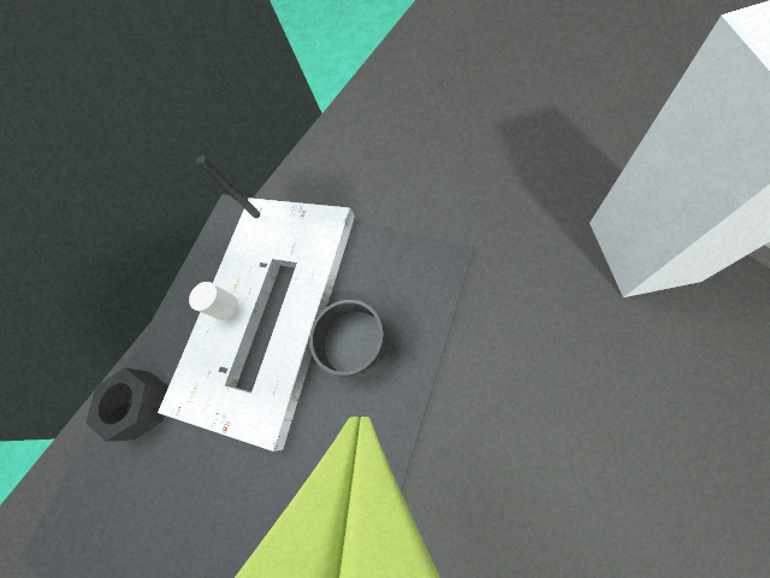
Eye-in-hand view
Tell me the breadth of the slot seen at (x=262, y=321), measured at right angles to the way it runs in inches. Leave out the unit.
0.8
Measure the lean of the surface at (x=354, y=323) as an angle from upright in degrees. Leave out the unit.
90
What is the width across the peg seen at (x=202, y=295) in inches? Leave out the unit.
0.8
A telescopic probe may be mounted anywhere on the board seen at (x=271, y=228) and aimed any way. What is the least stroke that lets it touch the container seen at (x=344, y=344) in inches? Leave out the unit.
0.2
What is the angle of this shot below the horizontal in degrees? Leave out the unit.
66
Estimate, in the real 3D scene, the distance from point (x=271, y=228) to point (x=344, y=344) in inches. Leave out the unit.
4.1
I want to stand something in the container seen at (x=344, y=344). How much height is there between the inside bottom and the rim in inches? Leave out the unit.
0.7
